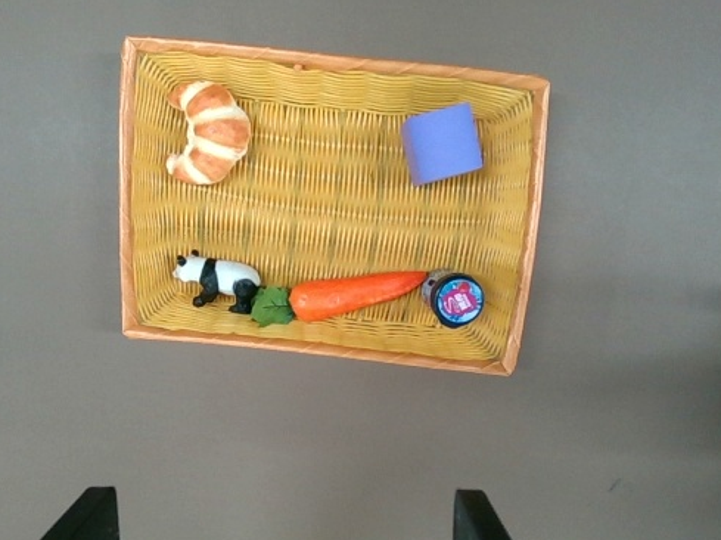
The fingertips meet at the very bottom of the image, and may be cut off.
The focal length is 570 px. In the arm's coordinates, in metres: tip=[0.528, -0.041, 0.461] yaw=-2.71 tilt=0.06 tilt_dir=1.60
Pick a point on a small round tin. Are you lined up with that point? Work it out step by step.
Small round tin: at (453, 294)
Where the gripper would land: (322, 306)
Gap right in the image ≈ 0.122 m
Gap up in the image ≈ 0.017 m
Image right, in the arm's axes = (cos(yaw), sin(yaw)) = (cos(-2.71), sin(-2.71)) = (-0.908, -0.418)
Image up, in the arm's axes = (-sin(yaw), cos(yaw)) = (0.418, -0.908)
Move = gap right × image right + gap up × image up = 0.122 × (-0.908, -0.418) + 0.017 × (0.418, -0.908) = (-0.104, -0.066) m
Target = tip + move = (0.528, -0.041) + (-0.104, -0.066) = (0.424, -0.107) m
Length of the move = √((-0.104)² + (-0.066)²) = 0.123 m
Lined up (within 0.02 m)? 0.123 ≥ 0.02, so no
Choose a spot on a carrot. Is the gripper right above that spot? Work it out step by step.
Carrot: at (332, 297)
Where the gripper would land: (322, 306)
Gap right in the image ≈ 0.011 m
Gap up in the image ≈ 0.009 m
Image right, in the arm's axes = (cos(yaw), sin(yaw)) = (cos(-2.71), sin(-2.71)) = (-0.908, -0.418)
Image up, in the arm's axes = (-sin(yaw), cos(yaw)) = (0.418, -0.908)
Move = gap right × image right + gap up × image up = 0.011 × (-0.908, -0.418) + 0.009 × (0.418, -0.908) = (-0.006, -0.013) m
Target = tip + move = (0.528, -0.041) + (-0.006, -0.013) = (0.522, -0.054) m
Length of the move = √((-0.006)² + (-0.013)²) = 0.014 m
Lined up (within 0.02 m)? 0.014 < 0.02, so yes
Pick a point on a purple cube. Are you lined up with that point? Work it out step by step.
Purple cube: at (440, 139)
Where the gripper would land: (322, 306)
Gap right in the image ≈ 0.113 m
Gap up in the image ≈ 0.159 m
Image right, in the arm's axes = (cos(yaw), sin(yaw)) = (cos(-2.71), sin(-2.71)) = (-0.908, -0.418)
Image up, in the arm's axes = (-sin(yaw), cos(yaw)) = (0.418, -0.908)
Move = gap right × image right + gap up × image up = 0.113 × (-0.908, -0.418) + 0.159 × (0.418, -0.908) = (-0.036, -0.192) m
Target = tip + move = (0.528, -0.041) + (-0.036, -0.192) = (0.492, -0.233) m
Length of the move = √((-0.036)² + (-0.192)²) = 0.195 m
Lined up (within 0.02 m)? 0.195 ≥ 0.02, so no
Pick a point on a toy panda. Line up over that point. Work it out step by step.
Toy panda: at (236, 279)
Where the gripper would land: (322, 306)
Gap right in the image ≈ -0.087 m
Gap up in the image ≈ 0.030 m
Image right, in the arm's axes = (cos(yaw), sin(yaw)) = (cos(-2.71), sin(-2.71)) = (-0.908, -0.418)
Image up, in the arm's axes = (-sin(yaw), cos(yaw)) = (0.418, -0.908)
Move = gap right × image right + gap up × image up = -0.087 × (-0.908, -0.418) + 0.030 × (0.418, -0.908) = (0.092, 0.009) m
Target = tip + move = (0.528, -0.041) + (0.092, 0.009) = (0.620, -0.032) m
Length of the move = √(0.092² + 0.009²) = 0.092 m
Lined up before moving (within 0.02 m)? 0.092 ≥ 0.02, so no
